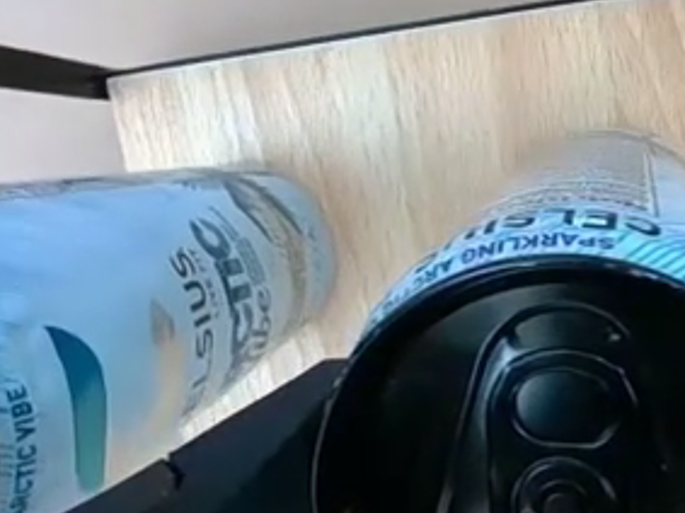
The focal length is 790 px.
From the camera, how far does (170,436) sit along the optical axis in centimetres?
14.8

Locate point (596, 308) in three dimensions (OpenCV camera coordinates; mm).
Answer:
(27, 6, 80)

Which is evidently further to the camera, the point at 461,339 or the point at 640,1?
the point at 640,1

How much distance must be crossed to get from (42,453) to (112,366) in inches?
0.68

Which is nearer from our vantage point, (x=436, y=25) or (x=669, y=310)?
(x=669, y=310)

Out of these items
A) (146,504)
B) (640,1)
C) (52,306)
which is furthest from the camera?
(640,1)

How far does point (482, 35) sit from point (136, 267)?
0.450ft

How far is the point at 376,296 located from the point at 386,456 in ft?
0.536

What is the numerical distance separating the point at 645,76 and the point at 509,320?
16.8 cm

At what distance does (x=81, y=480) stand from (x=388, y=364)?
5.3 centimetres

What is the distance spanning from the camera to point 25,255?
0.119 m

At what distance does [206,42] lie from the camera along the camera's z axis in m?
0.310

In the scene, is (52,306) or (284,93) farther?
(284,93)

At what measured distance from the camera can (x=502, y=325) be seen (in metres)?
0.083

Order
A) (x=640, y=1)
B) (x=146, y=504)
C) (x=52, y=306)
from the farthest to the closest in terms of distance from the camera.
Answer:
(x=640, y=1)
(x=52, y=306)
(x=146, y=504)

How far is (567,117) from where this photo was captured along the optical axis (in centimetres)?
23.0

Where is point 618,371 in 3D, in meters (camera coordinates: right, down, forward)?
(0.029, 0.012, 0.079)

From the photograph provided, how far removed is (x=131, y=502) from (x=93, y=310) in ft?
0.181

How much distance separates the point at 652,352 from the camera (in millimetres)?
78

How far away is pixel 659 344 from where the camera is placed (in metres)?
0.078

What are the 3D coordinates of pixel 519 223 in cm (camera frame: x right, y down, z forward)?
(2.1, -0.4, 8.9)

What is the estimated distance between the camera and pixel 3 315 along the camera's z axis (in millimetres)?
108

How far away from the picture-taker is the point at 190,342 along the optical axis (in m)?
0.147
